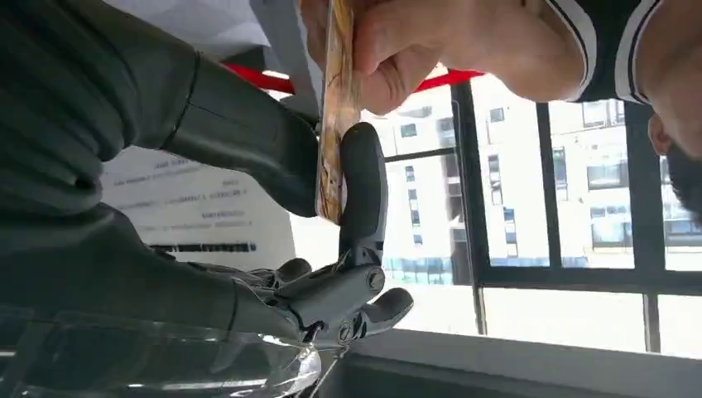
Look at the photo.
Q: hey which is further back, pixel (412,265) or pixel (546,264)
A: Pixel (412,265).
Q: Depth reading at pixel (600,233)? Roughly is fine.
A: Approx. 2.8 meters.
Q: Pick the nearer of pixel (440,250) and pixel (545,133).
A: Pixel (545,133).
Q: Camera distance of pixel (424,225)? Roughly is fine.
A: Approx. 3.6 meters.
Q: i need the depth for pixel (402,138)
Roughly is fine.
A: Approx. 3.6 meters.
